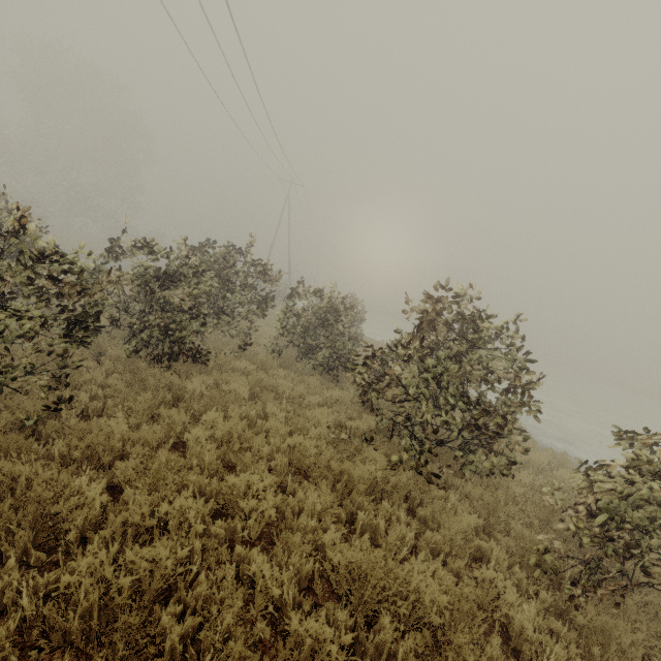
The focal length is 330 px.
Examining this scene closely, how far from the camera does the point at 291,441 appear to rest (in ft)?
19.4

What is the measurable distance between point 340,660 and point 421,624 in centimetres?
129

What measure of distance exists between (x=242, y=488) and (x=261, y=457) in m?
1.45

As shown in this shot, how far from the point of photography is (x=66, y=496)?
359cm

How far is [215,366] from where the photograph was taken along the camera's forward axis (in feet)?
29.3

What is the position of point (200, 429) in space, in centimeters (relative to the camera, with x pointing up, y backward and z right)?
(-167, -559, -219)

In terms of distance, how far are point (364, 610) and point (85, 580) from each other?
2.70 m

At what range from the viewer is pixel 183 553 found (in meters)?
3.21

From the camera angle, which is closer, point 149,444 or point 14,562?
point 14,562

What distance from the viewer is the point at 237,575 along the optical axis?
12.0ft

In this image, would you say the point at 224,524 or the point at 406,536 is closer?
the point at 224,524

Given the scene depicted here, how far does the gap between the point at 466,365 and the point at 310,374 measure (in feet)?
22.1

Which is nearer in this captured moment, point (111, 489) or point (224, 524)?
point (224, 524)

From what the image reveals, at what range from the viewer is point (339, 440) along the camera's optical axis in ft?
24.1

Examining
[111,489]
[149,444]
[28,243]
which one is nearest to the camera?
[111,489]

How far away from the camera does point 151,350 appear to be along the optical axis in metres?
8.12

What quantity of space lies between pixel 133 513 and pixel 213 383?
4352mm

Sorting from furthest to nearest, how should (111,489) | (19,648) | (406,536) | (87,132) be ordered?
(87,132) → (406,536) → (111,489) → (19,648)

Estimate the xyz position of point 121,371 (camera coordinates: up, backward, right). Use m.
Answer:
(-0.83, -6.74, -4.26)

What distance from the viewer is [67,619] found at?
281 centimetres
